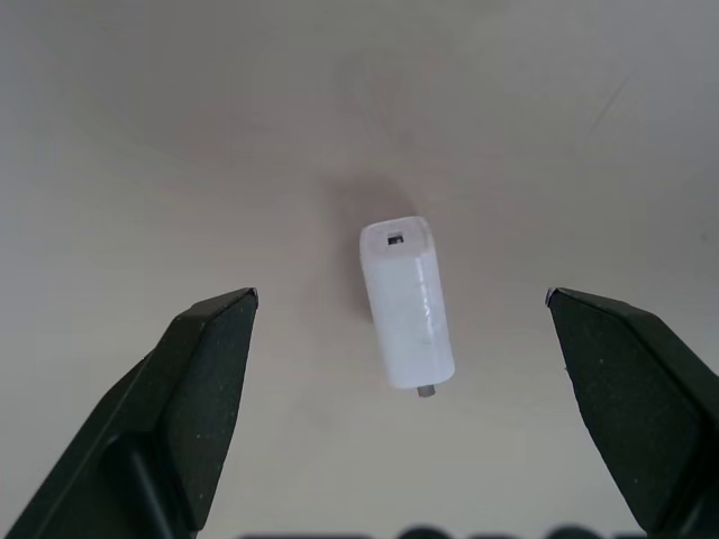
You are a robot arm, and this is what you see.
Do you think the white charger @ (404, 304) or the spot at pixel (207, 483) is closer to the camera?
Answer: The spot at pixel (207, 483)
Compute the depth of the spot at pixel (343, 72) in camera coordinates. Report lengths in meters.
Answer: Roughly 0.131 m
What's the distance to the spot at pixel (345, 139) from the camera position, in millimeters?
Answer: Roughly 139 mm
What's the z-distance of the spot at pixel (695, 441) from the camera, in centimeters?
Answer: Roughly 6.0 cm
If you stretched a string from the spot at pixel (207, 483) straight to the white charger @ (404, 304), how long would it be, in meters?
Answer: Roughly 0.080 m
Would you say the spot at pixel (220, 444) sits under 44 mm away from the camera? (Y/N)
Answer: N
